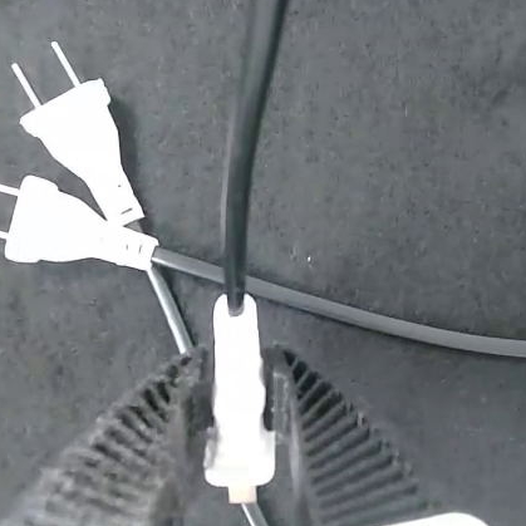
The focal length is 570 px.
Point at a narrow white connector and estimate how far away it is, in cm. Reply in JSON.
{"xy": [240, 451], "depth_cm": 12.1}
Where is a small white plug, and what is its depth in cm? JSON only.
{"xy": [55, 227], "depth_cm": 16.6}
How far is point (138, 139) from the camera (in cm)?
17.0
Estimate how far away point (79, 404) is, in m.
0.170
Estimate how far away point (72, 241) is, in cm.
16.6
